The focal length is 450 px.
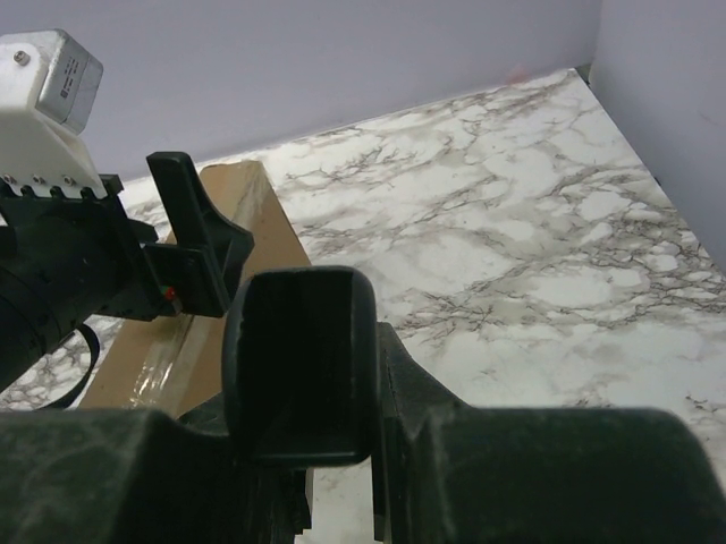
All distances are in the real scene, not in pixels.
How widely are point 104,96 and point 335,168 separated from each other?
35.7 centimetres

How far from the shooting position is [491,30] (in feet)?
2.066

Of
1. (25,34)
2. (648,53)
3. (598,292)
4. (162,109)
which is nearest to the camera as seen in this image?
(25,34)

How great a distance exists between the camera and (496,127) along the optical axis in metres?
0.637

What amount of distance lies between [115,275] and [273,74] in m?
0.506

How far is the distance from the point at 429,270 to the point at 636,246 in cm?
22.6

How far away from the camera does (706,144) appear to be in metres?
0.467

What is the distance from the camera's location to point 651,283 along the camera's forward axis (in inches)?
17.73

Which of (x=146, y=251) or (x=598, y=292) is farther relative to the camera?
(x=598, y=292)

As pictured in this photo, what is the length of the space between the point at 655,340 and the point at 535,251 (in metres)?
0.148

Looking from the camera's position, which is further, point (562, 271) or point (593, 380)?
point (562, 271)

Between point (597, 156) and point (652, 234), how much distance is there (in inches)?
5.30

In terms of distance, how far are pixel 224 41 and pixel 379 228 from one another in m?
0.338

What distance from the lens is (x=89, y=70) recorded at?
208 mm

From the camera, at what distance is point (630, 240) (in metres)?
0.484

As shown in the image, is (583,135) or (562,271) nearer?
(562,271)

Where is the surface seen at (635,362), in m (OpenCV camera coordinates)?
(0.251, 0.081, 0.410)

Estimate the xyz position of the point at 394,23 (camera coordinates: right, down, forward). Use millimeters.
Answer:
(38, -348, 609)

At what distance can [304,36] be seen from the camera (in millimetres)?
612

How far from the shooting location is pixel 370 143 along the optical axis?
67.8cm

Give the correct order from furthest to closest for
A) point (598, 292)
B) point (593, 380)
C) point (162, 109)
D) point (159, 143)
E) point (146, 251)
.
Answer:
point (159, 143)
point (162, 109)
point (598, 292)
point (593, 380)
point (146, 251)

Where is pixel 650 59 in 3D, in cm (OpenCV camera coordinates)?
(34.2, -26.0, 52.9)

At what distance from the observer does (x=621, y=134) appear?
575mm
